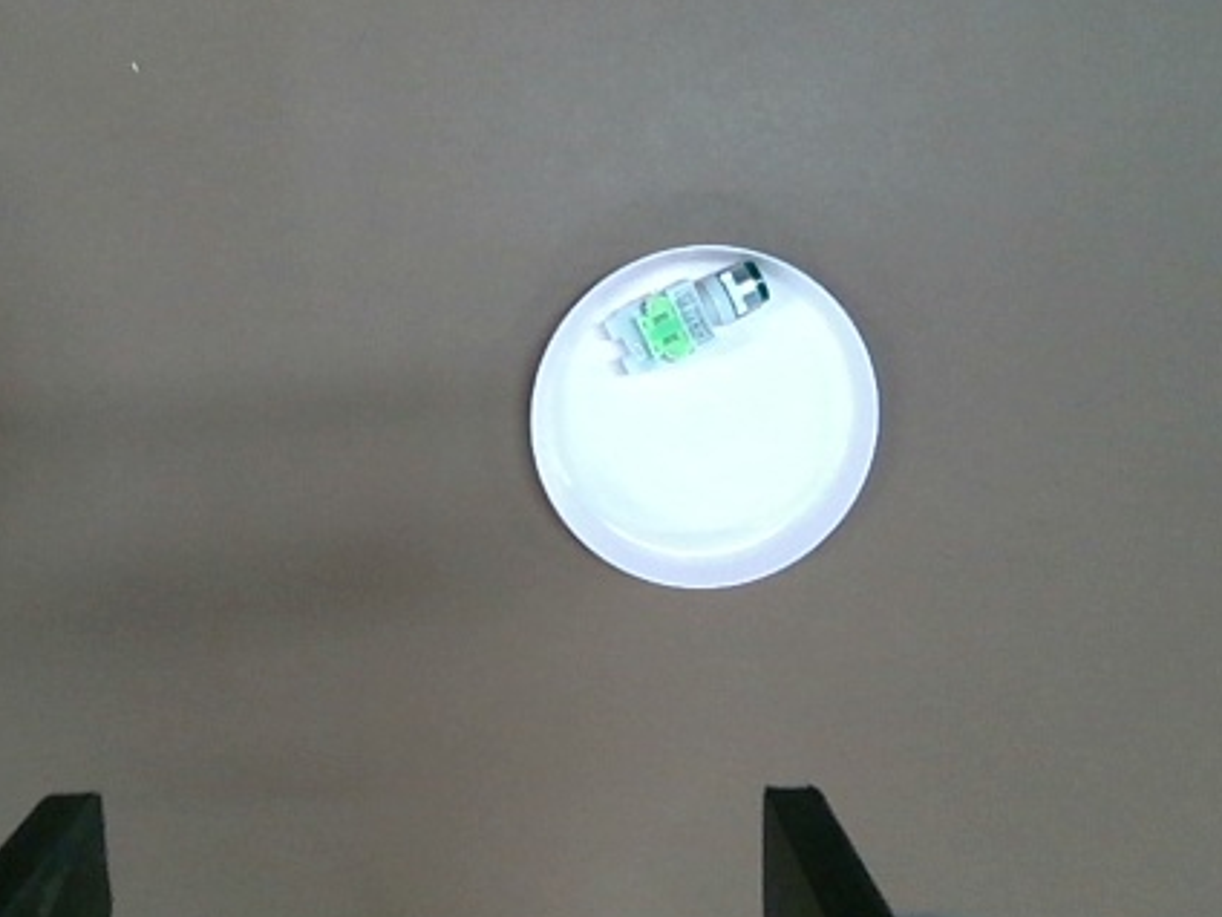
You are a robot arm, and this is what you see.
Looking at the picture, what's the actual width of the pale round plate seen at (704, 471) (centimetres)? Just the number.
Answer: 18.3
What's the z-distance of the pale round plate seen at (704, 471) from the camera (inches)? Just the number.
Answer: 24.0
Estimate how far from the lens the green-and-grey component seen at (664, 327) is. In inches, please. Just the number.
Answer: 22.5
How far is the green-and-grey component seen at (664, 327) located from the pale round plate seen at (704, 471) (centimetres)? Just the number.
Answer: 9.0
